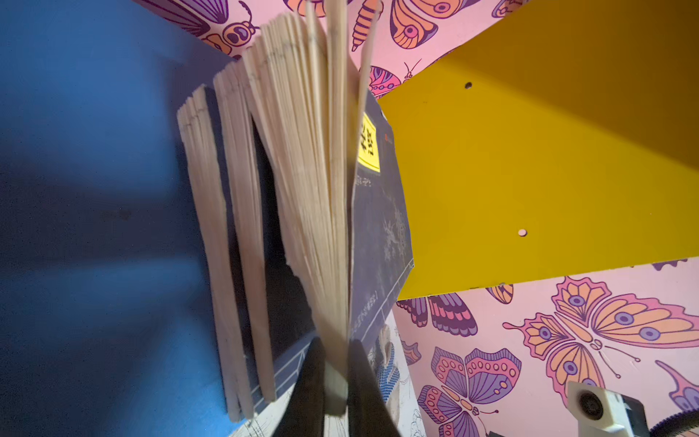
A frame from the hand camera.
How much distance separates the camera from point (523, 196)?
7.8 inches

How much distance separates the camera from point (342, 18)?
2.8 inches

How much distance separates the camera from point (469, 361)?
21.0 inches

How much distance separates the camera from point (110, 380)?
3.2 inches

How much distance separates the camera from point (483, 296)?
20.3 inches

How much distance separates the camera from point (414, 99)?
9.7 inches

